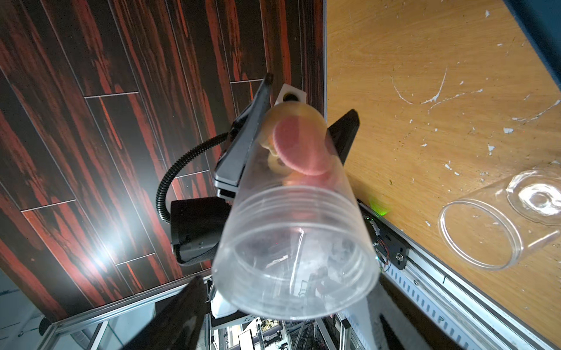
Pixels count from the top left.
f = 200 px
Which has the lower depth value, the surface at (223,261) or the surface at (459,188)?
=> The surface at (223,261).
Say whether the surface at (508,329) is located less than 20 cm from the camera that shot this. Yes or no?
=> No.
Depth to the surface at (174,22), please.
=> ~47.6 cm.
does the surface at (445,74) exceed 16 cm in distance from the camera
Yes or no?
=> Yes.
Please report the distance between the lens and the surface at (107,74).
=> ~46.5 cm.
